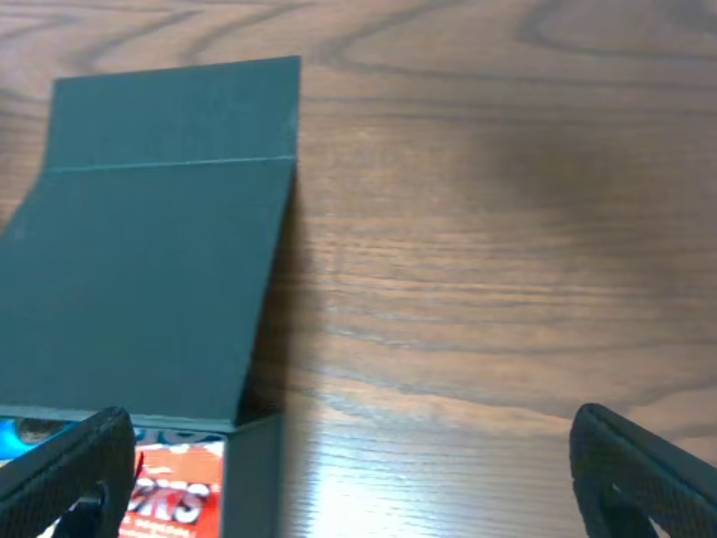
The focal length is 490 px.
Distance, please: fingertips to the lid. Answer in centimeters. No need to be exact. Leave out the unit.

22

